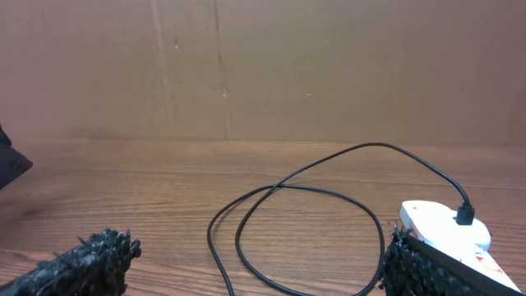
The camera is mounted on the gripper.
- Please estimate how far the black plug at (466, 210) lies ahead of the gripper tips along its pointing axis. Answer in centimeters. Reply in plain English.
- Along the tool axis, the black plug at (466, 210) sits beyond the tool tip by 15.2 centimeters.
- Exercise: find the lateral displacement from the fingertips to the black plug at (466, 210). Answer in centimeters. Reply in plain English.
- The side offset from the fingertips to the black plug at (466, 210) works out to 21.3 centimeters to the right.
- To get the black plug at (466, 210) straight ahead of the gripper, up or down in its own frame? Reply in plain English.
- In the tool frame, the vertical direction toward the black plug at (466, 210) is down.
